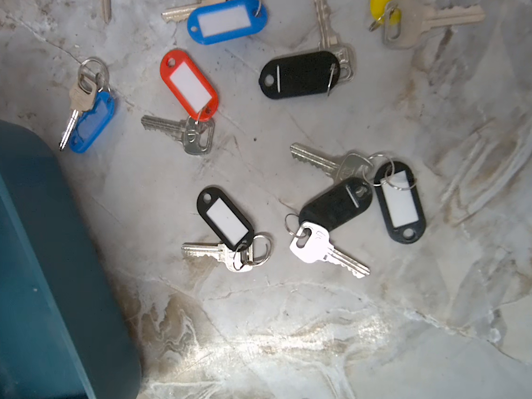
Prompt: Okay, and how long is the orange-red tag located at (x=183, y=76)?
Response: 4.9 cm.

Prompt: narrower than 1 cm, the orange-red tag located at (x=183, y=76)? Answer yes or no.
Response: No.

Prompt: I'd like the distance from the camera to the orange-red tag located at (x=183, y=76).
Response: 20.5 cm.

